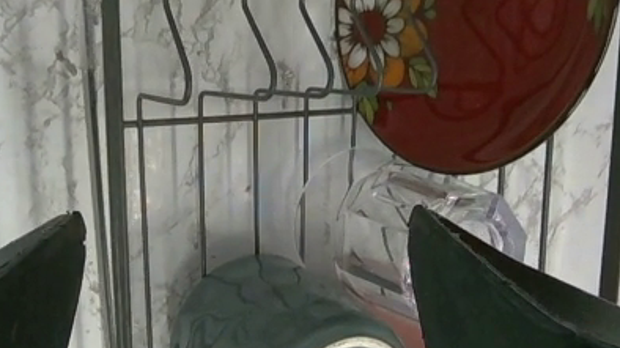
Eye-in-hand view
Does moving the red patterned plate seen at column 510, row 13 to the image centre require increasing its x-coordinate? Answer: no
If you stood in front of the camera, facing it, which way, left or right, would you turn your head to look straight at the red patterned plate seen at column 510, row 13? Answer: left
